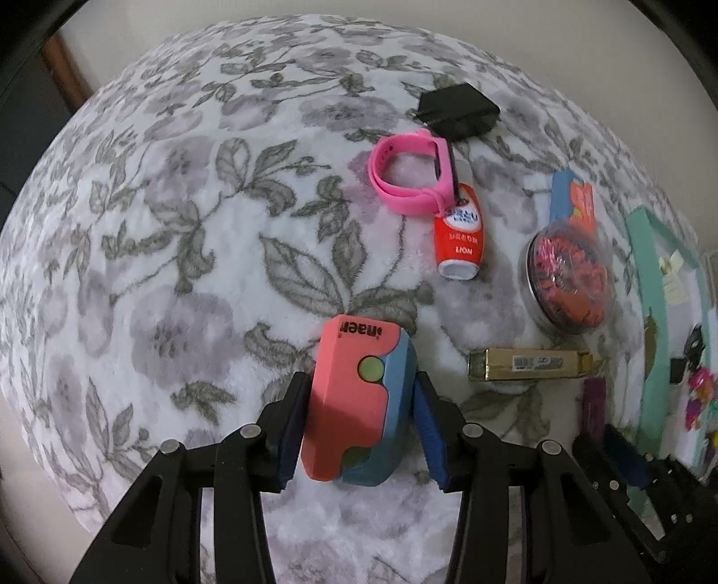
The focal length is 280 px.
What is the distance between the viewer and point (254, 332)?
133 mm

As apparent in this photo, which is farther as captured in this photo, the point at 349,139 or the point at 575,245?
the point at 349,139

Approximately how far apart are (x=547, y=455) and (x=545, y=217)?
17.3cm

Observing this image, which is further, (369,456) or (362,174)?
(362,174)

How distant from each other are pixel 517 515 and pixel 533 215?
0.204 m

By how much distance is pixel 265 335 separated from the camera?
0.437 feet

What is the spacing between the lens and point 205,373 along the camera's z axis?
0.413ft

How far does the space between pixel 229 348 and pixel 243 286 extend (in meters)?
0.034

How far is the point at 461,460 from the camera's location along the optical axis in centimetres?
7.0

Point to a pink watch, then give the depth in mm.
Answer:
[413, 175], 162 mm

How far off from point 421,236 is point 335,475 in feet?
0.425

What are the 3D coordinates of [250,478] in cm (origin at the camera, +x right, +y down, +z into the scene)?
(-3.0, 4.7, 6.2)

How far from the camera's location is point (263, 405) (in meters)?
0.125

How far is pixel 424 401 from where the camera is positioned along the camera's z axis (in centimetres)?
10.0

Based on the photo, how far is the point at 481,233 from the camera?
0.441ft

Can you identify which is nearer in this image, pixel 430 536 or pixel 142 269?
pixel 430 536

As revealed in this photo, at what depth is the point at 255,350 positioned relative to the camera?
131mm

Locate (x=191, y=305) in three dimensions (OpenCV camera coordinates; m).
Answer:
(-0.093, -0.002, 0.134)
